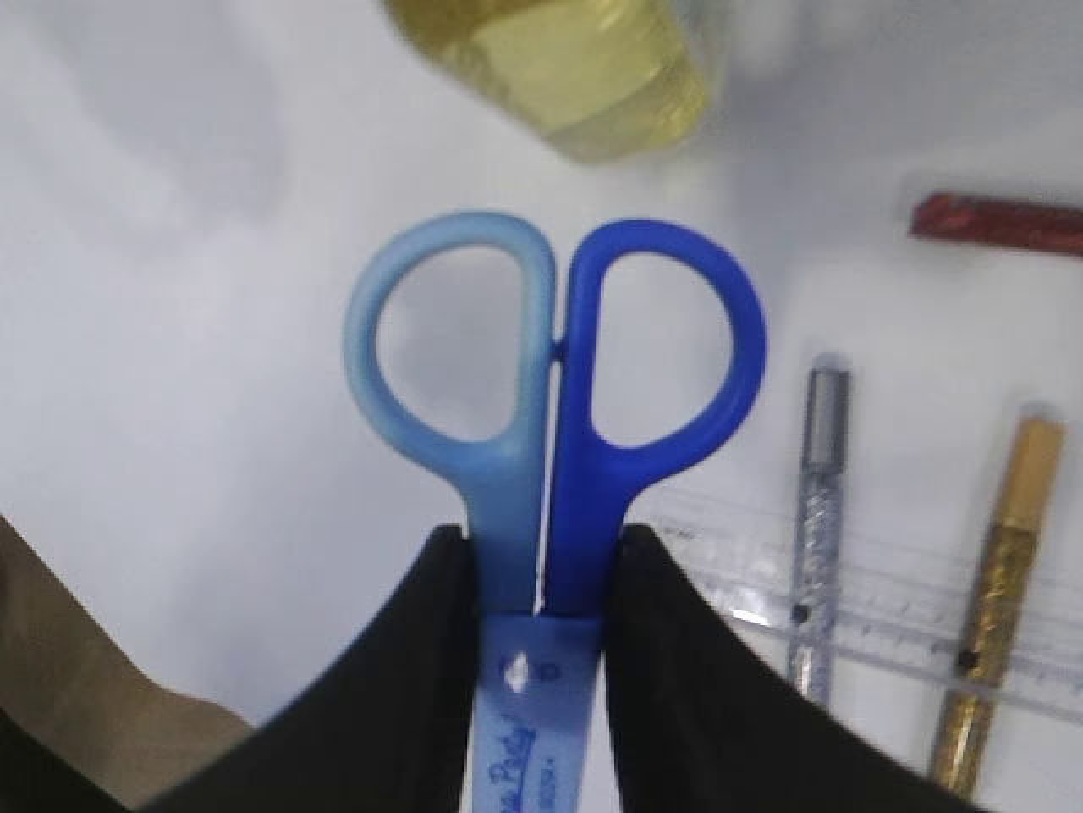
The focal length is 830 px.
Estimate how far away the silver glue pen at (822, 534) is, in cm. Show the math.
Real size ≈ 1.5 cm
Edges: (795, 533), (839, 536)
Apparent size = √((839 - 795)² + (536 - 533)²) = 44 px
Distance from the camera = focal length × real size / apparent size = 830 × 1.5 / 44 = 28.3 cm
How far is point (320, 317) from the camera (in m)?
0.35
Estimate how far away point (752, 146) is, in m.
0.28
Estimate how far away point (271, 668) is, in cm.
36.6
